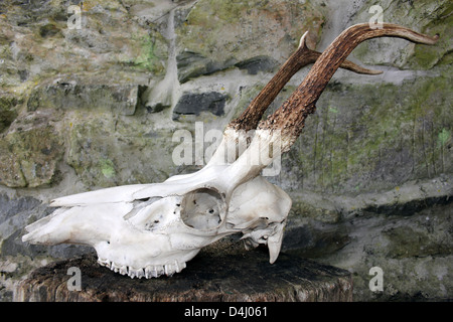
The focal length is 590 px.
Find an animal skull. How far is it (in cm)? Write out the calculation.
Pixel: (206, 190)
Endpoints: (98, 260), (427, 36)
Span in pixels = √((427 − 98)² + (260 − 36)²) = 398 px
True span ≈ 29.3 cm
Depth = focal length × true span / span in pixels = 590 × 29.3 / 398 = 43.4 cm
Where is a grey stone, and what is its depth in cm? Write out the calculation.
Pixel: (200, 104)
Endpoints: (174, 108), (225, 101)
Span in pixels = √((225 − 174)² + (108 − 101)²) = 51 px
True span ≈ 5.3 cm
Depth = focal length × true span / span in pixels = 590 × 5.3 / 51 = 61.3 cm
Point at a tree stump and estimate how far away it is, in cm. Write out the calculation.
Pixel: (196, 281)
Endpoints: (18, 287), (350, 278)
Span in pixels = √((350 − 18)² + (287 − 278)²) = 332 px
True span ≈ 23.7 cm
Depth = focal length × true span / span in pixels = 590 × 23.7 / 332 = 42.1 cm
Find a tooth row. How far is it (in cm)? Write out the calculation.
Pixel: (145, 271)
Endpoints: (98, 262), (184, 268)
Span in pixels = √((184 − 98)² + (268 − 262)²) = 86 px
True span ≈ 6.2 cm
Depth = focal length × true span / span in pixels = 590 × 6.2 / 86 = 42.5 cm
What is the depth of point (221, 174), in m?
0.449
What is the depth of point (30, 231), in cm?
42.9
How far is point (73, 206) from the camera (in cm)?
43.4
